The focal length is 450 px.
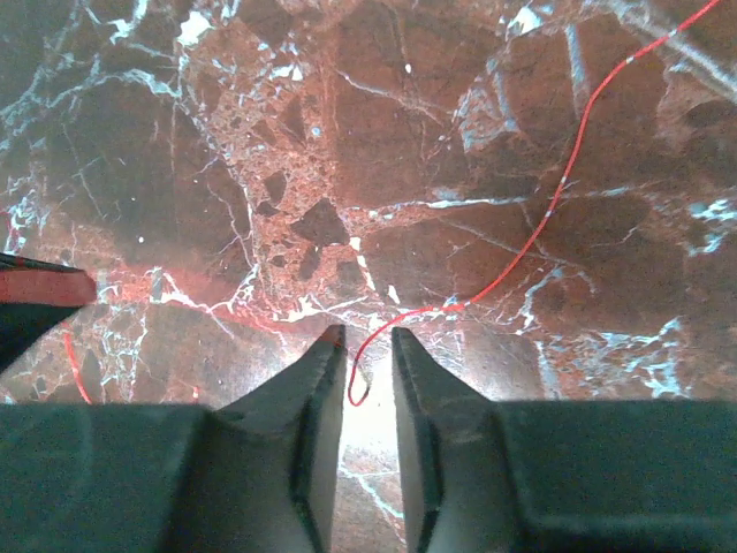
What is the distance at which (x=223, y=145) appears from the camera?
0.242 metres

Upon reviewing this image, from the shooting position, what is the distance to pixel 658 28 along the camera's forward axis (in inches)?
6.61

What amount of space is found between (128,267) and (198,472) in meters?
0.276

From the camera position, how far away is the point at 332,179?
222mm

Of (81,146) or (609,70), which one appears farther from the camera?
(81,146)

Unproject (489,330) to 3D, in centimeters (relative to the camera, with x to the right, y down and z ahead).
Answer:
(5.3, 2.3, 20.3)

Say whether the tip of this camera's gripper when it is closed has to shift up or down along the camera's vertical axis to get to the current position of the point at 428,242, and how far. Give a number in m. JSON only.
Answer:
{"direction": "up", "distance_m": 0.035}

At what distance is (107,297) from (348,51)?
0.212 meters

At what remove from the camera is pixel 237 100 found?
23.6 centimetres

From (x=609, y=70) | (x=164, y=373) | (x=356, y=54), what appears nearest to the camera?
(x=609, y=70)

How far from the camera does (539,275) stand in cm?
19.3

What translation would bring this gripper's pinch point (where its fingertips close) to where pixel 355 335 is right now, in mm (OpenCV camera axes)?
(-2, 10, 79)

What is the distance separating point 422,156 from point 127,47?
18.9 centimetres

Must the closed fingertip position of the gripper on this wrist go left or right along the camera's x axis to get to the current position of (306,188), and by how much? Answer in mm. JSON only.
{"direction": "left", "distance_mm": 27}

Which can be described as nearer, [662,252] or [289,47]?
[662,252]

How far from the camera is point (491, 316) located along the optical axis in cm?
20.3

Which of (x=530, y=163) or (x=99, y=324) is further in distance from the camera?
(x=99, y=324)

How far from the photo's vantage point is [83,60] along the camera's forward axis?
27.0 cm

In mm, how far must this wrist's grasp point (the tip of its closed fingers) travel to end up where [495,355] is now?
84

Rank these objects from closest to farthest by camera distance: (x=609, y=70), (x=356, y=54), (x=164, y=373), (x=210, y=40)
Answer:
(x=609, y=70) < (x=356, y=54) < (x=210, y=40) < (x=164, y=373)

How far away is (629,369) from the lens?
18.5cm

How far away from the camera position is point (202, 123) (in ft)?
0.806

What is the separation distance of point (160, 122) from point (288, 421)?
24.2 cm

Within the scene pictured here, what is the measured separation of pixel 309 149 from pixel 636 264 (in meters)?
0.156

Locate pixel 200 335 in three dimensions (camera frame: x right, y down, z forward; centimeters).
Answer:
(-10.0, 3.3, 26.3)

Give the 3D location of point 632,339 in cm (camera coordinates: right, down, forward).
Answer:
(10.7, 2.4, 18.3)
